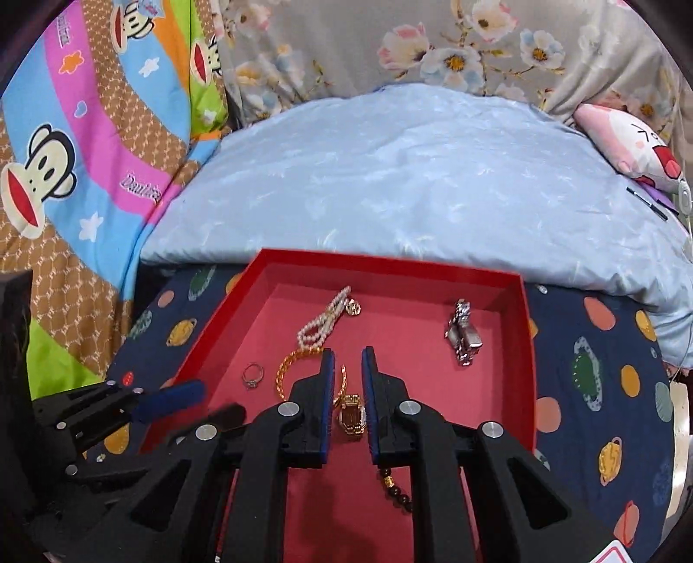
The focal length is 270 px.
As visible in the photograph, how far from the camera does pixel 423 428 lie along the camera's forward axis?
0.069 m

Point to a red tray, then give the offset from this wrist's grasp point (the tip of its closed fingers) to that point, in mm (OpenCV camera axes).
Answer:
[389, 264], offset (34, -60, 93)

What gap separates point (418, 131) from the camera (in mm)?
489

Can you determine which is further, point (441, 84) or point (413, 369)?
point (441, 84)

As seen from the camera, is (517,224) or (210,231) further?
(210,231)

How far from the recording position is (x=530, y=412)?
11.8cm

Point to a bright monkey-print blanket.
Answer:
[65,152]

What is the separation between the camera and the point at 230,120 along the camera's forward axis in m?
0.741

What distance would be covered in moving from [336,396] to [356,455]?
1.91 inches

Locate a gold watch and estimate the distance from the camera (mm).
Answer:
(352, 418), 169 mm

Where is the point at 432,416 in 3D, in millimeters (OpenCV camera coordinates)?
(26, 39, 74)

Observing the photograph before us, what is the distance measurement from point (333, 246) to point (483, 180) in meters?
0.248

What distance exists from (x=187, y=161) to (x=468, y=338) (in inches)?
25.86

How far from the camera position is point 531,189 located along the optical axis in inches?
11.96

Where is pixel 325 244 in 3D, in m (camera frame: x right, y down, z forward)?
(-0.022, -0.047, 0.263)

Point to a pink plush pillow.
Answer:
(628, 147)

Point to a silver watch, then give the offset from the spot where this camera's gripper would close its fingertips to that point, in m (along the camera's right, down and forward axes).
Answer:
(462,336), offset (0.088, -0.002, 0.065)

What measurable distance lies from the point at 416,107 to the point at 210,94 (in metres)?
0.651

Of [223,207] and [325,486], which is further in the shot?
[223,207]

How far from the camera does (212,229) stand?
1.056 feet

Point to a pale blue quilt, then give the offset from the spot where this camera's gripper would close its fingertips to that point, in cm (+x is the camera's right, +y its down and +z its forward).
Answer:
[412,173], offset (9.0, -20.4, 21.9)

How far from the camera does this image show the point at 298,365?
0.215 m

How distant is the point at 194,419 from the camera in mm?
177
